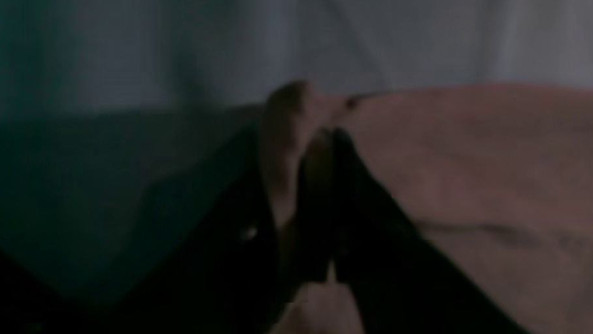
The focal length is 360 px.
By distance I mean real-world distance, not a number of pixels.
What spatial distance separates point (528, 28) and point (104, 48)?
20.6cm

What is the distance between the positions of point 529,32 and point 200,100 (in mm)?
183

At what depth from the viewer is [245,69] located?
0.410ft

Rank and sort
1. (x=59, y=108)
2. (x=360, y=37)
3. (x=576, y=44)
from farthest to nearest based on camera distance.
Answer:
1. (x=576, y=44)
2. (x=360, y=37)
3. (x=59, y=108)

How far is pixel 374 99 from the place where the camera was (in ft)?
0.492

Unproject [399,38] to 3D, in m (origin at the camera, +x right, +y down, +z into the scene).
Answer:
(0.044, -0.054, 0.153)

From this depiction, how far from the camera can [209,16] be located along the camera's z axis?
0.117m

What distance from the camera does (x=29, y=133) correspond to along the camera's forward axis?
0.330ft

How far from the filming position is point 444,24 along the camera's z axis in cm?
16.4

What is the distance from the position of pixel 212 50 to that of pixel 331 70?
0.150ft

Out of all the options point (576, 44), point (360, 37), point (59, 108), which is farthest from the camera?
point (576, 44)

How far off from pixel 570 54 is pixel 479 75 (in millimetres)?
86

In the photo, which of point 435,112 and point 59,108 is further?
point 435,112

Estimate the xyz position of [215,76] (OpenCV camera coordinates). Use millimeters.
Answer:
(-27, -29, 121)

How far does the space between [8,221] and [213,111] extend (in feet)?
0.213

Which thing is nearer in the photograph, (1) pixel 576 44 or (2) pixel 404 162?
(2) pixel 404 162

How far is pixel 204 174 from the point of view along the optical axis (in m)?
0.123

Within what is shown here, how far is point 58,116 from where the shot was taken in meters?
0.103

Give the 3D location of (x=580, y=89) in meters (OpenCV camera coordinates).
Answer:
(0.177, -0.048, 0.213)

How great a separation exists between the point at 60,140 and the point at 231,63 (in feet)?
0.182

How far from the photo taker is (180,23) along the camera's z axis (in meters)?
0.114

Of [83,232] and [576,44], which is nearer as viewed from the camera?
[83,232]

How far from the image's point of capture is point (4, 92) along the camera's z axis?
97mm
